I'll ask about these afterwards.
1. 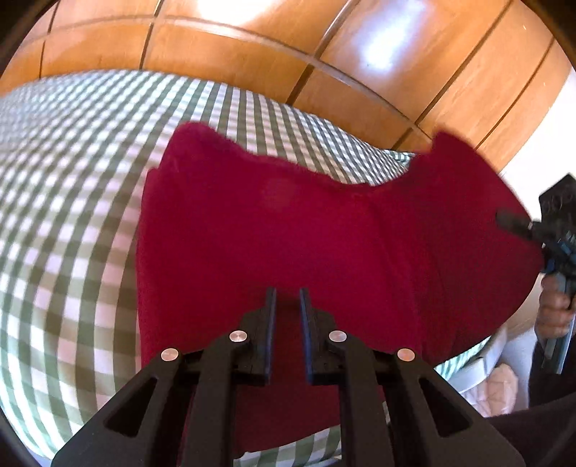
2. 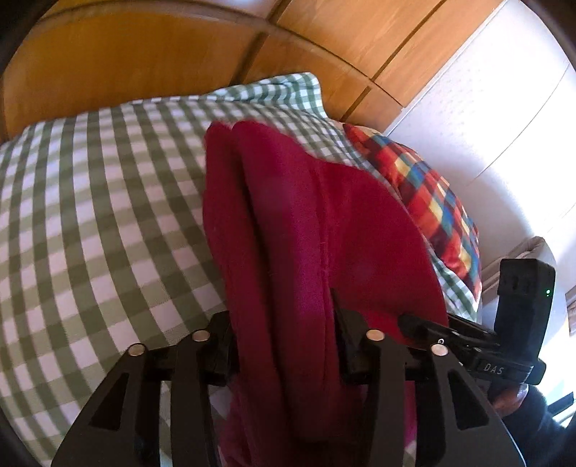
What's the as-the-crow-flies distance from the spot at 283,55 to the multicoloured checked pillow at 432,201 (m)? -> About 0.404 meters apart.
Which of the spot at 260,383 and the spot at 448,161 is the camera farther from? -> I think the spot at 448,161.
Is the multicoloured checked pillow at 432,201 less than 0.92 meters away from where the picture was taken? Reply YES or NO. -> YES
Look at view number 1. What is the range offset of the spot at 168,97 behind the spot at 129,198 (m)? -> That's about 0.117 meters.
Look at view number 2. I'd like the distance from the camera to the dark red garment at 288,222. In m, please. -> I'd estimate 0.079 meters.
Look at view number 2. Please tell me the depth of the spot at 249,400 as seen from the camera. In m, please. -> It's 0.066 meters away.
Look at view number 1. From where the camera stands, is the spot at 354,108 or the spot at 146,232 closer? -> The spot at 146,232 is closer to the camera.
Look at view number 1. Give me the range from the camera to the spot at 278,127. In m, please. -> Close to 0.359 meters.
